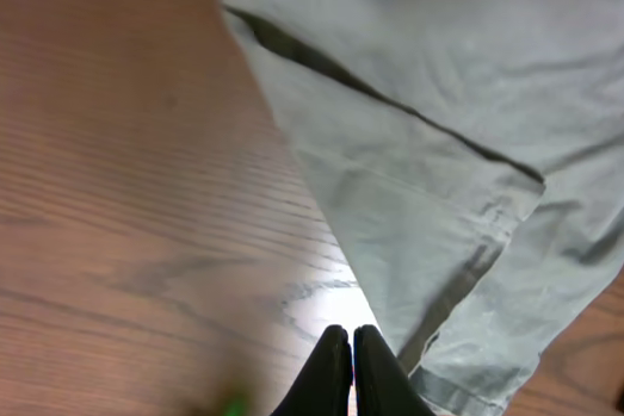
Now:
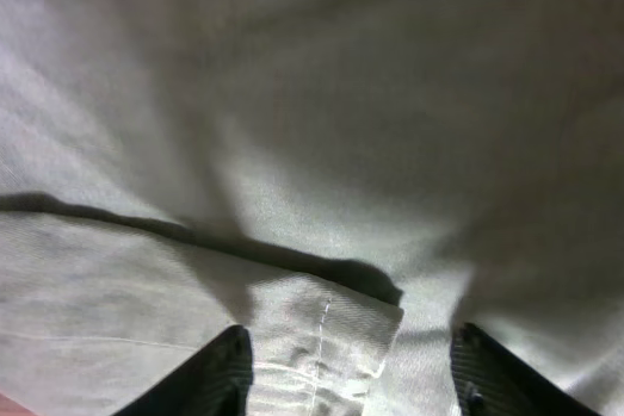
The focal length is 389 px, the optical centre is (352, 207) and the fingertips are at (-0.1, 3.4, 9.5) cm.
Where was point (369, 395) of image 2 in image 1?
[511, 235]
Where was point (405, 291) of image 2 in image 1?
[546, 179]
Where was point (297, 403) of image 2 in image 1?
[466, 245]
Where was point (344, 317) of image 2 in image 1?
[520, 188]
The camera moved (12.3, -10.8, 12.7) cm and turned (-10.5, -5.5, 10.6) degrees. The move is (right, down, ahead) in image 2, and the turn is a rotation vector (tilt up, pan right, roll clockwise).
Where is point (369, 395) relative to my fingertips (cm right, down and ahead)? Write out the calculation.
Match in image 1: (511, 235)
Lens distortion: small
With the camera's turn undone = (511, 235) rotated by (10.5, 5.5, -10.6) degrees = (554, 128)
Shift in y = 128 - 395 = -267 px
Pixels from centre = 128 - 207 = -79 px
Depth = (focal length × move down - pixels from centre × move ahead) / shift = (389 × (-10.8) - (-79) × 12.7) / (-267) = (-4201.2 - (-1003.3)) / (-267) = -3197.9 / (-267) = 12.0 cm
Right of the camera = (x - centre x) × depth / focal length = (369 - 352) × 12.0 / 389 = 0.5 cm
Down from the camera = (y - centre y) × depth / focal length = (395 - 207) × 12.0 / 389 = 5.8 cm
From the fingertips = (right, down, depth) - fingertips = (0.5, 5.8, 12.0) - (-0.1, 3.4, 9.5) = (0.6, 2.4, 2.5) cm
If I closed now, would that point be between the fingertips? no
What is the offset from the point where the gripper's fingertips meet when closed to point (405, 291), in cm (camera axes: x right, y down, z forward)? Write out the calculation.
Match in image 1: (546, 179)
Lens distortion: small
With the camera's turn undone = (546, 179) rotated by (10.5, 5.5, -10.6) degrees = (588, 59)
Shift in y = 59 - 291 = -232 px
Pixels from centre = 59 - 207 = -148 px
Depth = (focal length × move down - pixels from centre × move ahead) / shift = (389 × (-10.8) - (-148) × 12.7) / (-232) = (-4201.2 - (-1879.6)) / (-232) = -2321.6 / (-232) = 10.0 cm
Right of the camera = (x - centre x) × depth / focal length = (405 - 352) × 10.0 / 389 = 1.4 cm
Down from the camera = (y - centre y) × depth / focal length = (291 - 207) × 10.0 / 389 = 2.2 cm
From the fingertips = (right, down, depth) - fingertips = (1.4, 2.2, 10.0) - (-0.1, 3.4, 9.5) = (1.5, -1.2, 0.5) cm
If I closed now, would that point be between the fingertips? maybe
